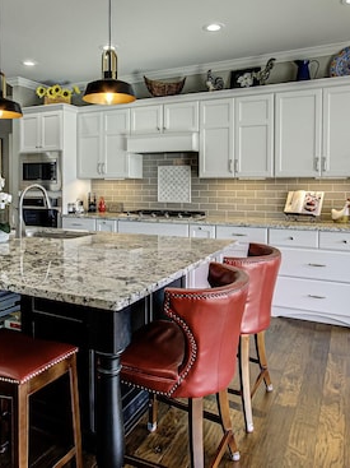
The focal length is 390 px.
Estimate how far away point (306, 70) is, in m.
4.02
